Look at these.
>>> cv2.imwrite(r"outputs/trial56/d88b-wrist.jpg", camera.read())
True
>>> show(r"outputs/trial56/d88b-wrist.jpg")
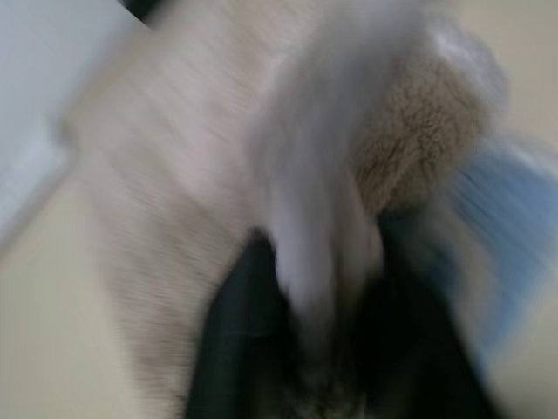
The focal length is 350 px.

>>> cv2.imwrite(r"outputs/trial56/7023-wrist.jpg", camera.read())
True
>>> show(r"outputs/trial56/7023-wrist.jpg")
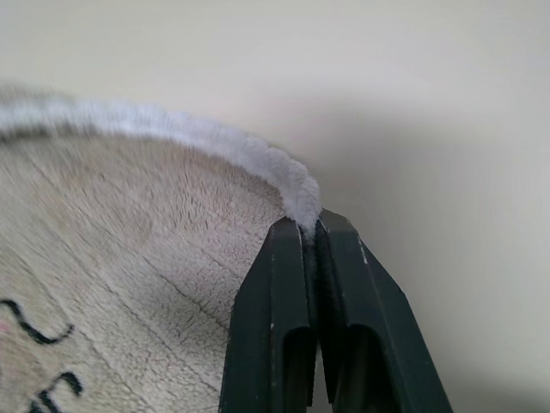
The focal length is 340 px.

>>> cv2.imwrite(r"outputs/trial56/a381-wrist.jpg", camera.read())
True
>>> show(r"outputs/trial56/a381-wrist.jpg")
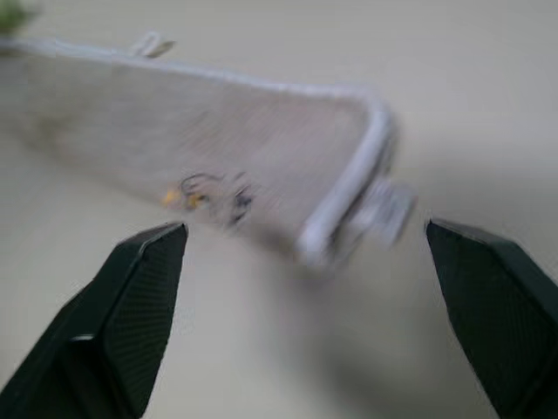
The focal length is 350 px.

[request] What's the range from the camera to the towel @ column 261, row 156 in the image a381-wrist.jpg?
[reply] 181 millimetres
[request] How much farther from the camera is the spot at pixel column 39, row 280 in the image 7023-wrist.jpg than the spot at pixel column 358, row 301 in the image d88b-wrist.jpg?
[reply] 30 millimetres
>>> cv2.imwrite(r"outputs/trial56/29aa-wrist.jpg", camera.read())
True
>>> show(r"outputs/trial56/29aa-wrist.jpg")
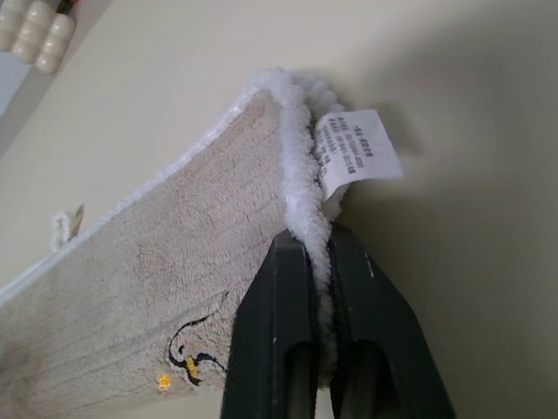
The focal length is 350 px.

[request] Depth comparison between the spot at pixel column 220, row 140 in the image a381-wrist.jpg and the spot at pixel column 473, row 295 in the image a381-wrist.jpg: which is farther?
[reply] The spot at pixel column 220, row 140 in the image a381-wrist.jpg
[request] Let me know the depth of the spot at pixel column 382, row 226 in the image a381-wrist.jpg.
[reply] 147 millimetres
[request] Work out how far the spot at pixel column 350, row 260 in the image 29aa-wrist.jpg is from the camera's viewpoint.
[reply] 70 millimetres
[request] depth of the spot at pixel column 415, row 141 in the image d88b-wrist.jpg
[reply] 80 millimetres
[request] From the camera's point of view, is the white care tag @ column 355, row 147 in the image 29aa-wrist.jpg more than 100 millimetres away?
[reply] Nope
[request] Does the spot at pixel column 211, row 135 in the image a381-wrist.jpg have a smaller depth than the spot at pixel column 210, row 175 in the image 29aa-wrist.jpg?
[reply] Nope
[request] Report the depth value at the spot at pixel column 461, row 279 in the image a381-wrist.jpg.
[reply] 83 millimetres
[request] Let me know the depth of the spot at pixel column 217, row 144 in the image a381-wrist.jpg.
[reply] 196 millimetres
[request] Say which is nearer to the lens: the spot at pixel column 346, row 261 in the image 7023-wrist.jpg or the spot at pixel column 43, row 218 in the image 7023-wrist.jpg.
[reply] The spot at pixel column 346, row 261 in the image 7023-wrist.jpg
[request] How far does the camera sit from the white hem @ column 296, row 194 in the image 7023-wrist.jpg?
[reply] 91 millimetres
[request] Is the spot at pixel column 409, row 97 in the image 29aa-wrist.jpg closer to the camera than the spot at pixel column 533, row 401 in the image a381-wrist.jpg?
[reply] Nope
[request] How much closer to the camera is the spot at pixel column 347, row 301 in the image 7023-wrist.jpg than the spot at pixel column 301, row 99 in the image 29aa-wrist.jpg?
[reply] 42 millimetres
